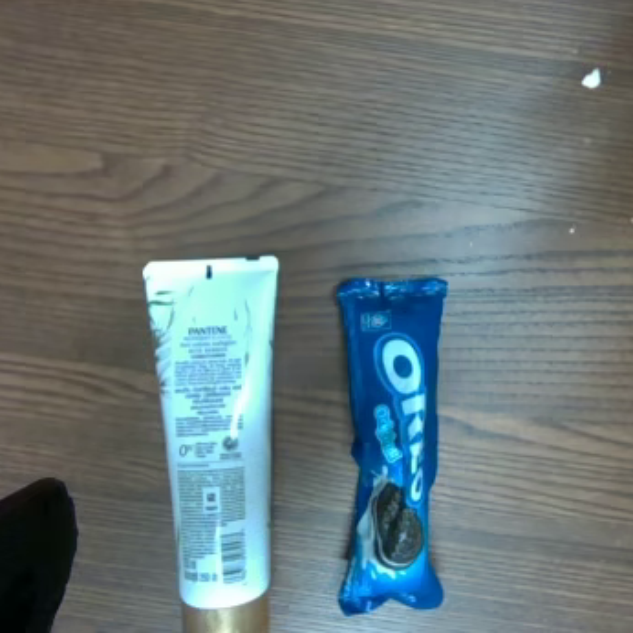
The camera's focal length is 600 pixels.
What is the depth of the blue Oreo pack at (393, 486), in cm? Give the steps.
Actual span ~ 17.5 cm
Opposite edges: (393, 282), (393, 597)
Apparent span = 597 - 282 = 315 px
Depth = focal length * actual span / apparent span = 600 * 17.5 / 315 = 33.3 cm
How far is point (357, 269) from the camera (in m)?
0.352
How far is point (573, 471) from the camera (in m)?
0.361
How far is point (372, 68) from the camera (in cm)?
34.6
